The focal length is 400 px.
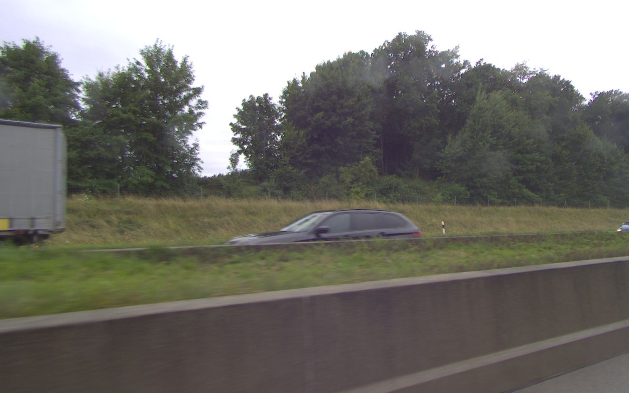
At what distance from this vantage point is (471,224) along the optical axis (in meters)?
6.83

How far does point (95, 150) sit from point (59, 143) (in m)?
0.96

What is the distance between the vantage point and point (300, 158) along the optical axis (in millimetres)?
47647

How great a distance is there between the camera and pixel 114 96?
35.1 meters

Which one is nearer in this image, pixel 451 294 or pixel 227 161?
pixel 451 294

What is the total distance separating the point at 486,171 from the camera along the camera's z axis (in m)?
54.2

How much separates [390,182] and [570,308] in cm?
4615

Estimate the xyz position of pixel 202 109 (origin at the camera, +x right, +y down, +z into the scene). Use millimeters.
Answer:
(-10382, -7783, 38031)

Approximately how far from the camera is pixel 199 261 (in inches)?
174

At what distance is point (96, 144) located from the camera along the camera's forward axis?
1294 centimetres

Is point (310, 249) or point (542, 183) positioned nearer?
point (310, 249)

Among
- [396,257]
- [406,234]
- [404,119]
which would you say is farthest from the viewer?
[404,119]

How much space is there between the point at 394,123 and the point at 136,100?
42551mm

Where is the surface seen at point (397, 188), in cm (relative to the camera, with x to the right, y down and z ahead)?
(1033, -96, 4892)

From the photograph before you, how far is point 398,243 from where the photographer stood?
5.89 m

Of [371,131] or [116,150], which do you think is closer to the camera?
[116,150]

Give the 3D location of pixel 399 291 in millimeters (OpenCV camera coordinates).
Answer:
(621, 665, 2880)

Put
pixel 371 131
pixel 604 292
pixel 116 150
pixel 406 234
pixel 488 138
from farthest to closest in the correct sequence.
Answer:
1. pixel 488 138
2. pixel 371 131
3. pixel 116 150
4. pixel 406 234
5. pixel 604 292

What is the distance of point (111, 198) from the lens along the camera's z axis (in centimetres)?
1309

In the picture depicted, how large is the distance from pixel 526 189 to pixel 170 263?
6232 cm

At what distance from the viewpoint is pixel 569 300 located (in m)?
3.72

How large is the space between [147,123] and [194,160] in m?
4.87

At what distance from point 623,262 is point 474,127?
2242 inches
